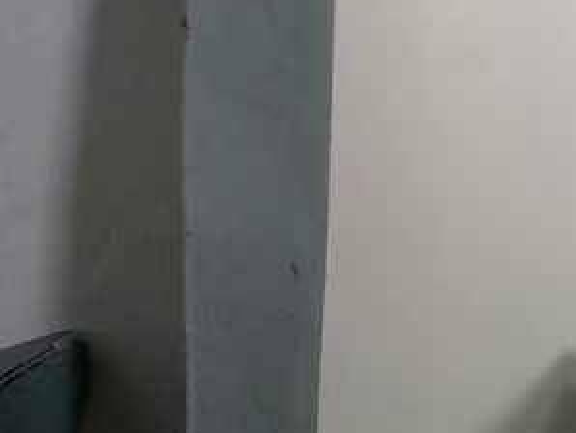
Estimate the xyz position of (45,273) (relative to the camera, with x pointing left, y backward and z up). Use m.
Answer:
(0.032, -0.101, -0.008)

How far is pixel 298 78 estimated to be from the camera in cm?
8.8

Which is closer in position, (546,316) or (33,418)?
(33,418)

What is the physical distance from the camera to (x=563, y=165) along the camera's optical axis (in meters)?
0.118

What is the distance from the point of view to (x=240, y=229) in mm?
83

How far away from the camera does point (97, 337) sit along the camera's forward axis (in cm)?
9.9

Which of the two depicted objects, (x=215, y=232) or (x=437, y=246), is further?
(x=437, y=246)

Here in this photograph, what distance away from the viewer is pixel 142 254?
10.2 centimetres

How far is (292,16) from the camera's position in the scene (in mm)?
90

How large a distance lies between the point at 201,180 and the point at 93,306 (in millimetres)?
26

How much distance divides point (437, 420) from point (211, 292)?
4.1 centimetres

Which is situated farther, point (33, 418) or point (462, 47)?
point (462, 47)

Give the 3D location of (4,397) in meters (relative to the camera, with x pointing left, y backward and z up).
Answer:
(0.027, -0.071, -0.017)

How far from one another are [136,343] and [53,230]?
19 mm

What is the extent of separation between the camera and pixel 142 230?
0.337ft

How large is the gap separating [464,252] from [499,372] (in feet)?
0.058

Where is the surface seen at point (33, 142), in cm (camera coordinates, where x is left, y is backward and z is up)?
(3.5, -10.7, 1.0)

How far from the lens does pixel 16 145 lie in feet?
0.352

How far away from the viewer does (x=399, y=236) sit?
0.109 meters
